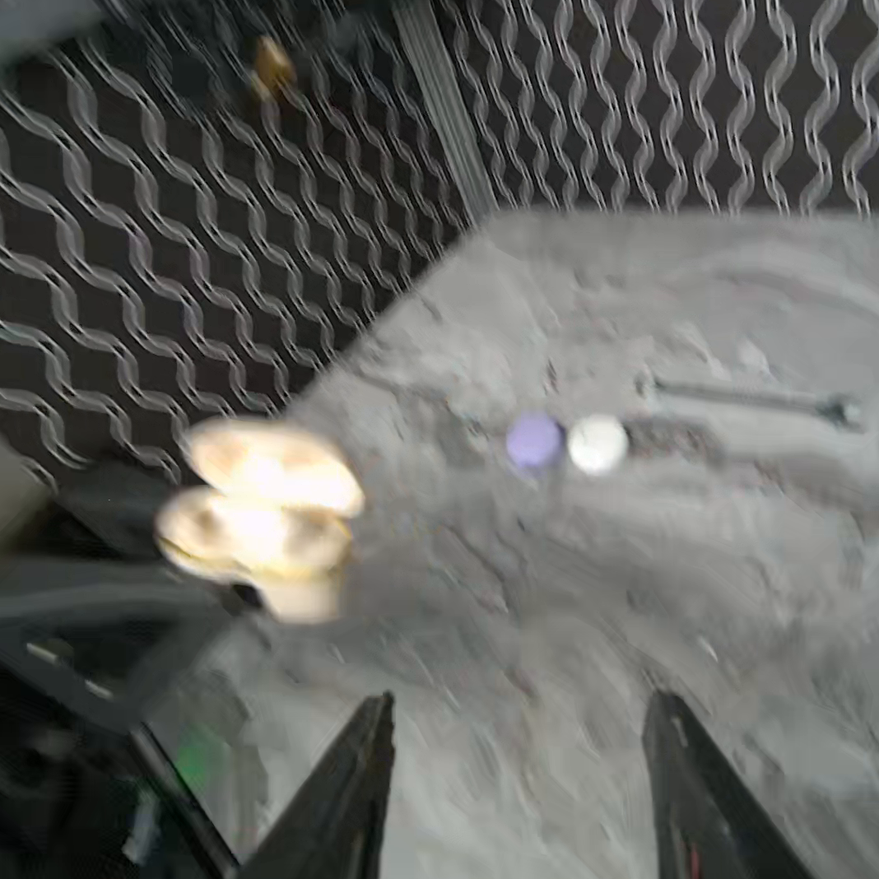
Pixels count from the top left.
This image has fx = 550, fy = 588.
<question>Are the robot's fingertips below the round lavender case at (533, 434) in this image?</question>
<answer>yes</answer>
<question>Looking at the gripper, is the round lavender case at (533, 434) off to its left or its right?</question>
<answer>right</answer>
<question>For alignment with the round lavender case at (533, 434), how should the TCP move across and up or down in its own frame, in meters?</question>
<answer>right: 0.017 metres, then down: 0.143 metres</answer>
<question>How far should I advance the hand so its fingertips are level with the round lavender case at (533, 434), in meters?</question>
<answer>0.356 metres</answer>
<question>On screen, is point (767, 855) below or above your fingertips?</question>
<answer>below</answer>
